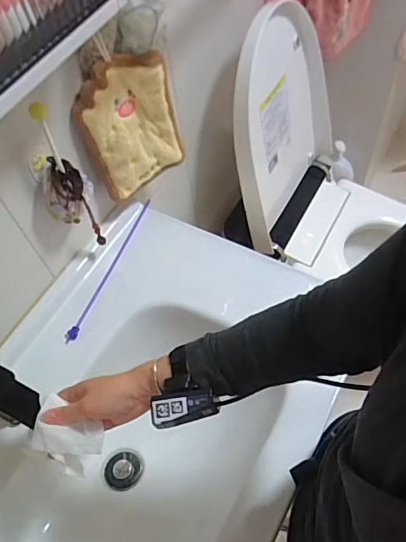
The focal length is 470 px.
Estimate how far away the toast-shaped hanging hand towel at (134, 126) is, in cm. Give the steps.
Endpoints: (100, 58), (129, 199)
Actual span ≈ 21.9 cm
Apparent span = √((129 − 100)² + (199 − 58)²) = 144 px
Distance = focal length × actual span ÷ apparent span = 470 × 21.9 ÷ 144 = 71.5 cm
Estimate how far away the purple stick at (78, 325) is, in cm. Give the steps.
Endpoints: (149, 204), (66, 343)
Actual span ≈ 27.4 cm
Apparent span = √((149 − 66)² + (343 − 204)²) = 162 px
Distance = focal length × actual span ÷ apparent span = 470 × 27.4 ÷ 162 = 79.5 cm
